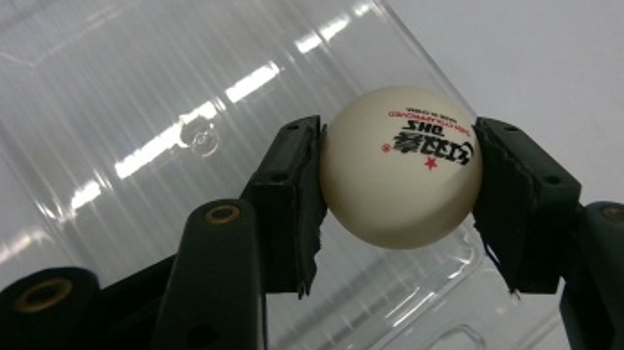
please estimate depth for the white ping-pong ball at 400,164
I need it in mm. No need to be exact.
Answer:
Maybe 87 millimetres.
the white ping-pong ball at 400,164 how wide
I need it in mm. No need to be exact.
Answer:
Maybe 38 millimetres.
